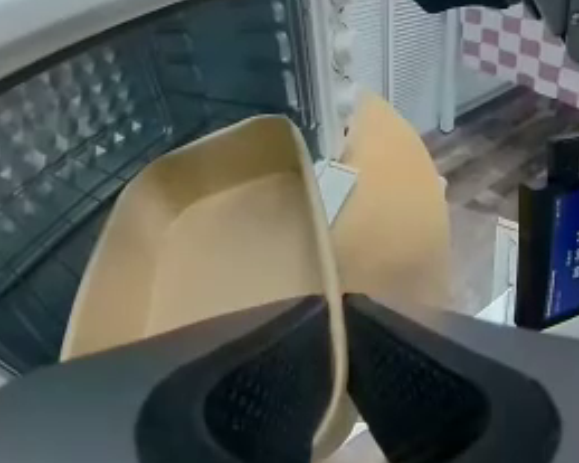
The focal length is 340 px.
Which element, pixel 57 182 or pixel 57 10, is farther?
pixel 57 182

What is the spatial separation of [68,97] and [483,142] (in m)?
1.725

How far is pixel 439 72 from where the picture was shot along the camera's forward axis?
4.521ft

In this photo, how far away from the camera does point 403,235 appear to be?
332mm

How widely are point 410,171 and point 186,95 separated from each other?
0.304 m

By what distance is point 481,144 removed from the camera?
148.5 cm

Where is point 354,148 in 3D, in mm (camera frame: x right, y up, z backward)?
(84, 105, -425)

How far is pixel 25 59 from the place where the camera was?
92 mm

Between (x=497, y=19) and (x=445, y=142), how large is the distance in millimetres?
676

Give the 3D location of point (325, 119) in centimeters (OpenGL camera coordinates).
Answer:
(3.7, 11.7, -34.1)

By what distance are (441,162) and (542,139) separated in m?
0.635

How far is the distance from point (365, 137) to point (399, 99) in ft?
3.672

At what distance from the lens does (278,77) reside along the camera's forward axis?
321mm

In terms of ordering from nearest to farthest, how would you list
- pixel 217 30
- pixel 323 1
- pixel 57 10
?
pixel 57 10 < pixel 323 1 < pixel 217 30

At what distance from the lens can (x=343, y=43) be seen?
0.954 feet

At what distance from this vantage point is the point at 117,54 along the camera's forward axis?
35.4 cm

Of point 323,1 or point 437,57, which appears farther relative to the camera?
point 437,57

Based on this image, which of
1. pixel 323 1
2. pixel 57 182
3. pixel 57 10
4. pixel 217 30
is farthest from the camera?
pixel 57 182

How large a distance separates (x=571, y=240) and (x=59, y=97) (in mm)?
471

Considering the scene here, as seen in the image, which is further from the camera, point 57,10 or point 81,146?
point 81,146

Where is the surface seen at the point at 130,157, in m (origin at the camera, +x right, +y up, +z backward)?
(-0.214, 0.088, -0.430)

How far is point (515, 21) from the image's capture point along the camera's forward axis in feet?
2.925

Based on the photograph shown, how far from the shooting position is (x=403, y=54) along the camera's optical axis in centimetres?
122.5
